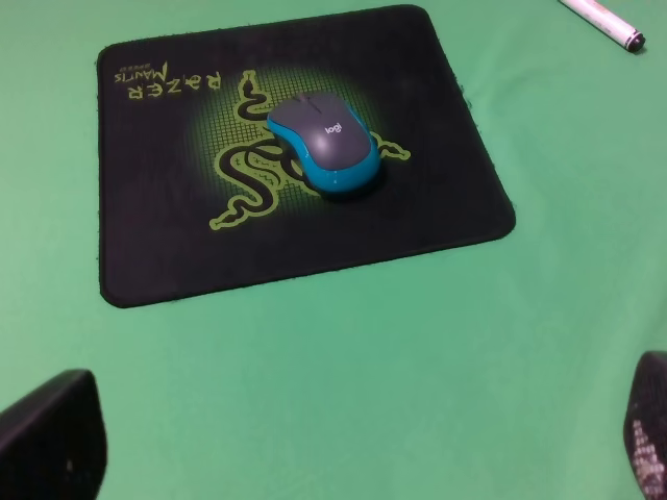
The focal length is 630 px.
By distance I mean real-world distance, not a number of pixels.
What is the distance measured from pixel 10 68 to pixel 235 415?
0.34 meters

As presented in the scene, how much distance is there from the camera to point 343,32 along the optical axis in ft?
1.73

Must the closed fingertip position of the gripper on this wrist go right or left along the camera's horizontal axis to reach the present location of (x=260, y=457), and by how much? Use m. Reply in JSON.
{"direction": "left", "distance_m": 0.046}

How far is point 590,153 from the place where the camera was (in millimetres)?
462

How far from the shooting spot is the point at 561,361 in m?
0.38

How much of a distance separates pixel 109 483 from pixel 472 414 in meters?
0.20

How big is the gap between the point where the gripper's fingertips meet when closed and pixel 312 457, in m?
0.23

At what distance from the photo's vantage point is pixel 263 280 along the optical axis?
402 millimetres

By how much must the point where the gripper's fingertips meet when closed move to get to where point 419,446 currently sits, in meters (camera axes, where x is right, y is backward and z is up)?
(0.040, -0.224, -0.075)

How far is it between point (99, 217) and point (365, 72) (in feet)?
0.75

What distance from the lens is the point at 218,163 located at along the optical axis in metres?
0.45

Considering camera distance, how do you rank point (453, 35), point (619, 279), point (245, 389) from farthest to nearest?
point (453, 35), point (619, 279), point (245, 389)

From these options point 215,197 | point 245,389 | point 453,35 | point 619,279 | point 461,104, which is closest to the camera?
point 245,389

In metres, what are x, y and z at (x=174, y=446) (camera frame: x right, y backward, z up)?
(-0.090, -0.347, -0.105)

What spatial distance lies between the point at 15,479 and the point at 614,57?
1.762 feet

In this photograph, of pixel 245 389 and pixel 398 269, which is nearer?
pixel 245 389

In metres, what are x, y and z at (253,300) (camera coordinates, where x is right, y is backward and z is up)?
(-0.054, -0.394, -0.029)

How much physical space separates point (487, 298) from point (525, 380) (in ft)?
0.18

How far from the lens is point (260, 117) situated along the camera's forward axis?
0.48 m

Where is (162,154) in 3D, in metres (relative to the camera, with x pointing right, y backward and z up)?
(-0.128, -0.456, 0.071)

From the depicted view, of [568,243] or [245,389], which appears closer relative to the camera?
[245,389]

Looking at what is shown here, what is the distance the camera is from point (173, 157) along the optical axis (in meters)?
0.45

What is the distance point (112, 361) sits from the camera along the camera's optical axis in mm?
372

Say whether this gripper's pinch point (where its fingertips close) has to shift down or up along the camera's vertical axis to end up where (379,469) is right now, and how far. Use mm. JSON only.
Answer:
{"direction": "down", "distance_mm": 86}

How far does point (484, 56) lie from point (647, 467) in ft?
1.48

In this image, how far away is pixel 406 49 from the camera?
0.52 m

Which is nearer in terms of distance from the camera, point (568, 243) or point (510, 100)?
point (568, 243)
